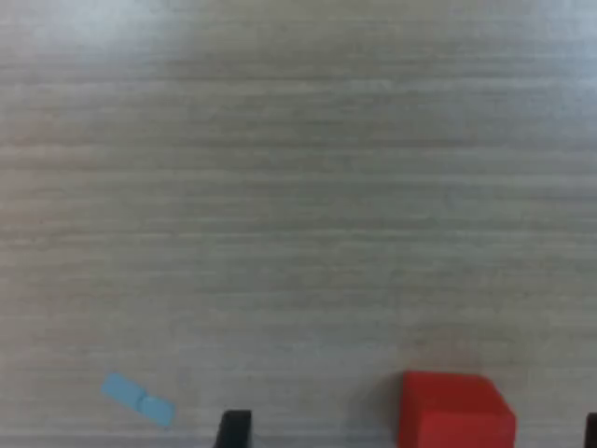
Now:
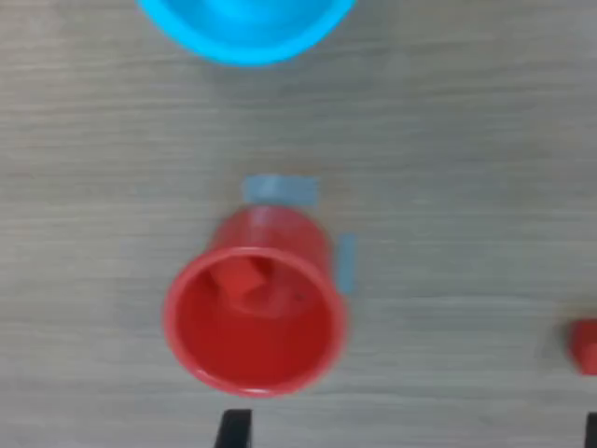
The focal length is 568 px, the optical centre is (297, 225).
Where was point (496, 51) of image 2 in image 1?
out of view
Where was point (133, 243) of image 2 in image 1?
out of view
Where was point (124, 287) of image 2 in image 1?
out of view
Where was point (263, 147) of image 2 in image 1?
out of view
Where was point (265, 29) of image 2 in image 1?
out of view
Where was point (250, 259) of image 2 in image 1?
out of view
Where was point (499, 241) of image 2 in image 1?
out of view
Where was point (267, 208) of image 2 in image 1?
out of view
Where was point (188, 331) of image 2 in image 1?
out of view
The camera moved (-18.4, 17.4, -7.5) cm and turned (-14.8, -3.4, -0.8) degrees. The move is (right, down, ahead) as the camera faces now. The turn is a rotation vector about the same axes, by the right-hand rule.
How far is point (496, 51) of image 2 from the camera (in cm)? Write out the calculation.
Match in image 1: out of view, so can't triangulate
Depth by eye ~ 29.7 cm
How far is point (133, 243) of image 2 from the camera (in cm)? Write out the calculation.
Match in image 1: out of view, so can't triangulate
Depth by eye ~ 36.1 cm
